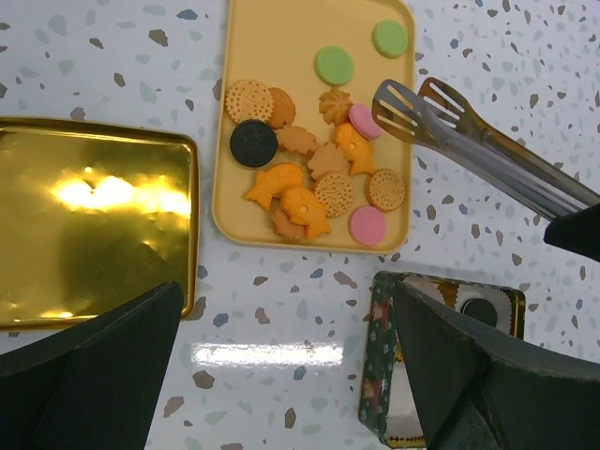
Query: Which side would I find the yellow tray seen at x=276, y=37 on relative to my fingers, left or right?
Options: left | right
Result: left
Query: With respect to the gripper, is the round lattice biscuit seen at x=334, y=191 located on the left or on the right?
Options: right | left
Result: right
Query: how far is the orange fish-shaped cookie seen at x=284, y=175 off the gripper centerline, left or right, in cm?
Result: 1.2 cm to the left
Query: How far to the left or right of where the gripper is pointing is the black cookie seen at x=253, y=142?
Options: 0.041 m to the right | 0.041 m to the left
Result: 0.041 m to the left
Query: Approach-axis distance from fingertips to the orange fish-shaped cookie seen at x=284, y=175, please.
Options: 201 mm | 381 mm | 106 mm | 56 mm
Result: 201 mm
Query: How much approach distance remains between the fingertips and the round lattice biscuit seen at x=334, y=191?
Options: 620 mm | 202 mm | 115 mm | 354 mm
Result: 202 mm
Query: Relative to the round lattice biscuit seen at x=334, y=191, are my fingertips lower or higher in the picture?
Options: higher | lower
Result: lower
